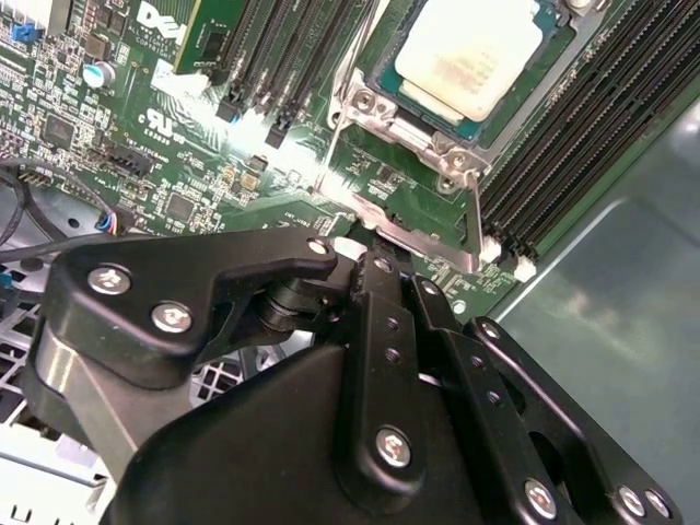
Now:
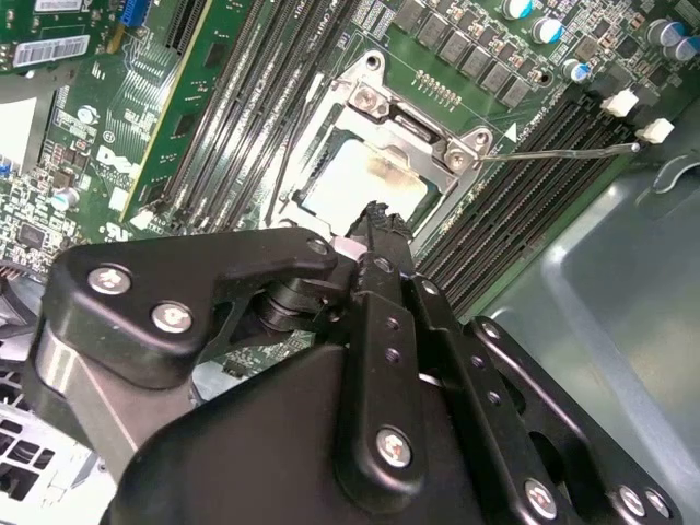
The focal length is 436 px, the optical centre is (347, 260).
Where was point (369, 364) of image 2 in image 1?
on the gripper
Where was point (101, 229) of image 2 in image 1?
[140, 118]
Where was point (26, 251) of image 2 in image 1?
[53, 151]
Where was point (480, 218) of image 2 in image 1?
[599, 81]
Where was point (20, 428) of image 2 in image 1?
hidden
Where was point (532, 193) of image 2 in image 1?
[666, 43]
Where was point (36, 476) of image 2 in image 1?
hidden
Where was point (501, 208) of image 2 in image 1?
[627, 64]
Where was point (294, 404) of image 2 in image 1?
on the gripper
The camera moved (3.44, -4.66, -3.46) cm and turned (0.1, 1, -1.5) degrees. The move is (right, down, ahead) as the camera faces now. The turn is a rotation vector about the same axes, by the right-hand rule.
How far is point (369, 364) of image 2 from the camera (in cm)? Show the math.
In image 1: it moves with the camera, so can't triangulate
Estimated depth ≈ 7.7 cm
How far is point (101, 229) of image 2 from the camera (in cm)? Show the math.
In image 1: (140, 118)
Lens distortion: small
Without the rotation = (140, 118) rotated by (-0.1, -1, 1.5) degrees = (135, 112)
Disparity in y = 112 - 229 = -117 px
Pixels from centre = 112 - 260 = -148 px
Depth = (focal length * move down - pixels from centre * move ahead) / disparity = (436 * (-4.66) - (-148) * (-3.46)) / (-117) = (-2031.76 - 512.08) / (-117) = -2543.84 / (-117) = 21.7 cm
